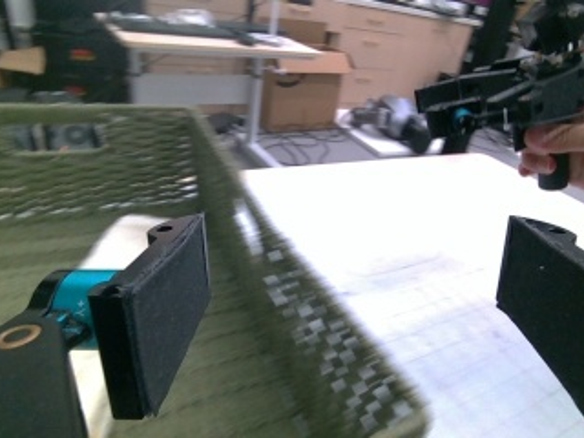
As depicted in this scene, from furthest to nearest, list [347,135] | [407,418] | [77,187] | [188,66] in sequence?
1. [347,135]
2. [188,66]
3. [77,187]
4. [407,418]

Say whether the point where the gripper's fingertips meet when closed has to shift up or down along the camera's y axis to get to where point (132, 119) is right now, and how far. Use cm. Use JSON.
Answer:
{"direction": "up", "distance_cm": 10.6}

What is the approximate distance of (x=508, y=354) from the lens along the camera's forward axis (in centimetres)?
33.7

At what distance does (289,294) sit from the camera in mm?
242

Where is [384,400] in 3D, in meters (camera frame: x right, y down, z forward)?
(0.039, 0.077, 0.165)

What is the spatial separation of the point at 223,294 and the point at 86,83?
256.7 centimetres

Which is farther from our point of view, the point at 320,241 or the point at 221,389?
the point at 320,241

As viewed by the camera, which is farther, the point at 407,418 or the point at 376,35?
the point at 376,35

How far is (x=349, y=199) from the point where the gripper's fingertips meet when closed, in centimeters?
44.6

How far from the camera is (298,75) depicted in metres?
2.441

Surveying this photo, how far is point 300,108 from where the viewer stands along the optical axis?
257.6 cm

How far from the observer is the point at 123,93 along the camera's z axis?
91.89 inches

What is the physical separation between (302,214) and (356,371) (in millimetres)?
332

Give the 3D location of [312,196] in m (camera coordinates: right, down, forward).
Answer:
(0.030, -0.032, 0.550)

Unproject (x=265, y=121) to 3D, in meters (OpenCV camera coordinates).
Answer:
(-0.165, -0.628, 2.556)

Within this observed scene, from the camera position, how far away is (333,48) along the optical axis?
2732mm

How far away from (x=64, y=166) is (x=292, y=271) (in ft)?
0.968

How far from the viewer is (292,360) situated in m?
0.262

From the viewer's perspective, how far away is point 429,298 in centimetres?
39.0

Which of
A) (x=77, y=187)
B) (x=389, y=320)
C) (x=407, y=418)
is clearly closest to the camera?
(x=407, y=418)

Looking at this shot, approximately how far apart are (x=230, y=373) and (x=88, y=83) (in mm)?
2645

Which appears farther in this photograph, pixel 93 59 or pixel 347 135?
pixel 347 135

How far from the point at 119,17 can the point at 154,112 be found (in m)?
1.388

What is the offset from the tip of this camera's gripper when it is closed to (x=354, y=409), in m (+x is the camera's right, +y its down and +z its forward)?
(0.013, 0.084, 0.074)

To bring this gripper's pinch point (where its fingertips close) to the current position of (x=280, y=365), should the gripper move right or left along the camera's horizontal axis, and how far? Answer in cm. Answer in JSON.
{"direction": "left", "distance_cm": 2.5}

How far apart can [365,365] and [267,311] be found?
0.428 ft

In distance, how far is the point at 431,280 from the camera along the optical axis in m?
0.417
